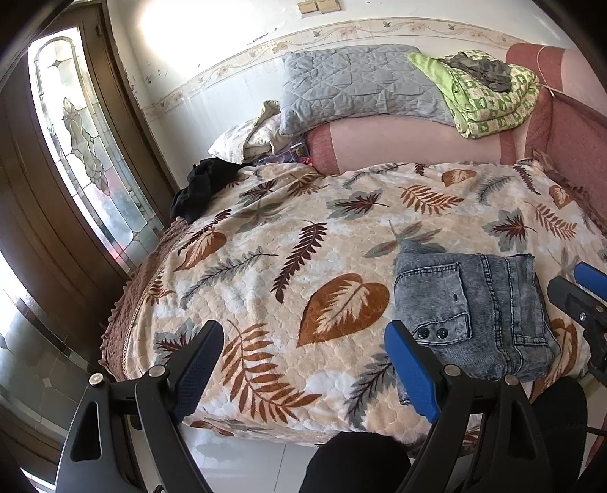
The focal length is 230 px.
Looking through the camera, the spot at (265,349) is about 32 cm away.
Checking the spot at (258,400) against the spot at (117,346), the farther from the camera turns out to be the spot at (117,346).
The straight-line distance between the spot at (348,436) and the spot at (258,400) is 13 cm.
